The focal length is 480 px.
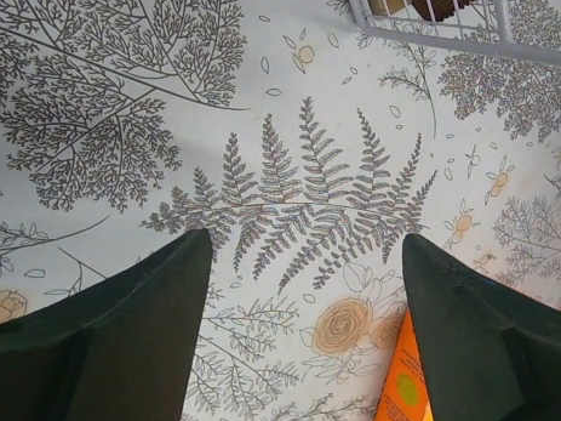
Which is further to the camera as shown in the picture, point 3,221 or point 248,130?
point 248,130

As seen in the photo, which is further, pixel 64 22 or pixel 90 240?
pixel 90 240

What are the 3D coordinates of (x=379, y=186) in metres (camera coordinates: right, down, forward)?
(0.053, -0.013, 0.249)

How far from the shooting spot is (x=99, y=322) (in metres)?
0.081

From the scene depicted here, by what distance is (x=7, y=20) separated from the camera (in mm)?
154

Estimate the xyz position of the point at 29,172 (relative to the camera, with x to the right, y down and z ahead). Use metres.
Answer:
(-0.091, -0.014, 0.176)

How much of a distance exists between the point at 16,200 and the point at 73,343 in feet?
0.425

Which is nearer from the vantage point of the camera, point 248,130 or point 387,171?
point 248,130

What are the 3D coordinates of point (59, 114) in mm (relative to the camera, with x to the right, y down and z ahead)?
(-78, -34, 172)

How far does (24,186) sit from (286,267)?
0.406ft

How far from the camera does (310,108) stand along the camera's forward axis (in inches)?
8.36

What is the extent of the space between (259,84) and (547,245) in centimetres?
26.4

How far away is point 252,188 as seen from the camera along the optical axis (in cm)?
21.7

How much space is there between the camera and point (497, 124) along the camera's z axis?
26.7cm

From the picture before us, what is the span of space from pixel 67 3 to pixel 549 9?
242 millimetres

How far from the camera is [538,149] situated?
11.52 inches

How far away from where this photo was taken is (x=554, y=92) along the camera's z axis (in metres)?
0.277

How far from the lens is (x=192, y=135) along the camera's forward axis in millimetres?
195

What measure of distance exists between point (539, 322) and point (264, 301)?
181 mm

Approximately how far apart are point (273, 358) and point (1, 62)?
0.628 ft

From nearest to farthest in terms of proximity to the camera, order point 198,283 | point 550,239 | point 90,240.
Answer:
point 198,283, point 90,240, point 550,239

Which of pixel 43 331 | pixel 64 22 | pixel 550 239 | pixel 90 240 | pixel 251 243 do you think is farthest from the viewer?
pixel 550 239

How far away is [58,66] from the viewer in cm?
16.5
